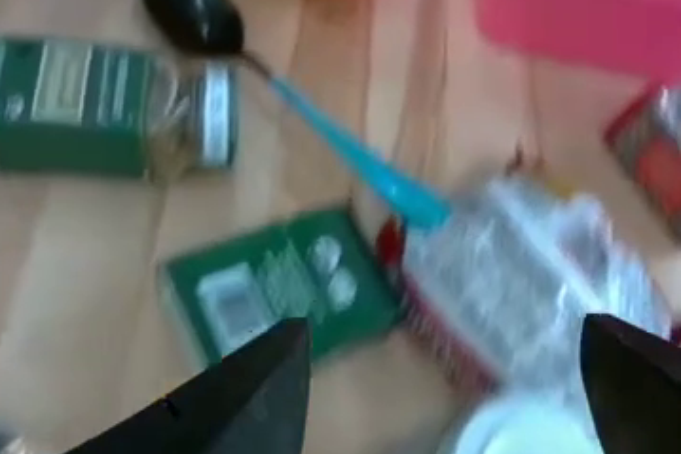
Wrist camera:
To carry the green packet at pixel (272, 287) over to the silver packet at pixel (528, 295), should the arm head toward the left side of the frame?
no
If the silver packet at pixel (528, 295) were shoved straight toward the green packet at pixel (272, 287), which way would it slide in the camera's view, right or left?
left
